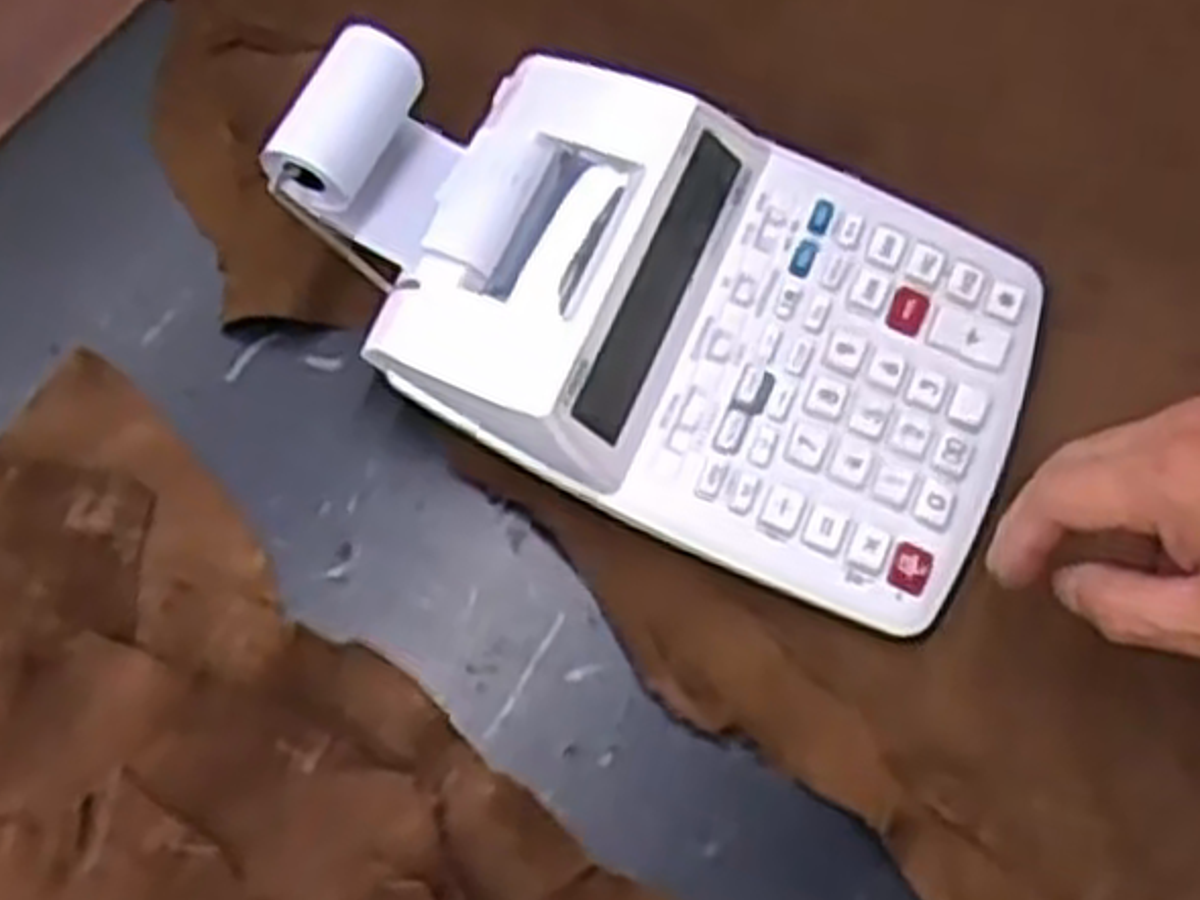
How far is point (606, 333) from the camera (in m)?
0.516
